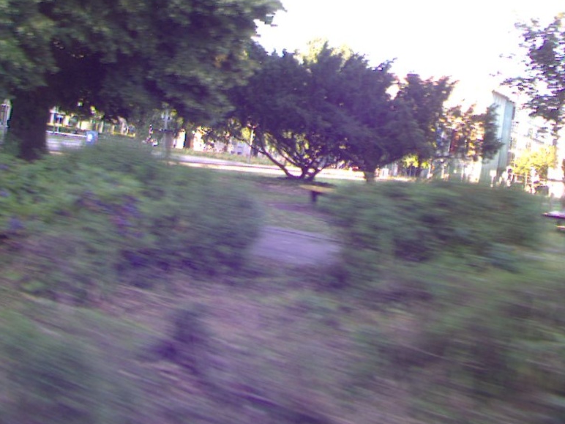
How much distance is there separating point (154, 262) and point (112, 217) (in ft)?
2.07

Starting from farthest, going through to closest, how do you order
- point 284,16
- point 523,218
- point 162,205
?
point 284,16
point 162,205
point 523,218

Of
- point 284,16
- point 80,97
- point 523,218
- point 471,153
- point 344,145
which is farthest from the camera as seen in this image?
point 471,153

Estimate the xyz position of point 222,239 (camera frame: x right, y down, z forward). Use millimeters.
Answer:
(-546, 241, 6615)

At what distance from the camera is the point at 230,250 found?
673 centimetres

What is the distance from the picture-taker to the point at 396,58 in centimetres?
2691

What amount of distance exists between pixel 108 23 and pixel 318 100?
12343 mm

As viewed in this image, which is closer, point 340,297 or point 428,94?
point 340,297

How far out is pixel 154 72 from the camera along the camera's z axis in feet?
44.3

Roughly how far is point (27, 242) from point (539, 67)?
2071 cm

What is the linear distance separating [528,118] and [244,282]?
18312 mm

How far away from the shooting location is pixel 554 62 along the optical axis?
21.8 m

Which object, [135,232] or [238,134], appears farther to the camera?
[238,134]

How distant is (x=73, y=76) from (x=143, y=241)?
982 cm

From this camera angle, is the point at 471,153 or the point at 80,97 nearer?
the point at 80,97

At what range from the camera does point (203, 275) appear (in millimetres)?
6619

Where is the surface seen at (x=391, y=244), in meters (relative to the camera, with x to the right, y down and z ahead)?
(0.90, 0.26, 5.96)

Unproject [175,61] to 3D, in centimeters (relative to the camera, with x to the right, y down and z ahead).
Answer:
(-198, -268, 1329)

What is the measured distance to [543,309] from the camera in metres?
4.03

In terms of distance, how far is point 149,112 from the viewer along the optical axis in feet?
43.9

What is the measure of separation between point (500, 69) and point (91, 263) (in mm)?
20829

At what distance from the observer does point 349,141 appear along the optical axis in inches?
909

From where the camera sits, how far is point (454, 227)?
245 inches
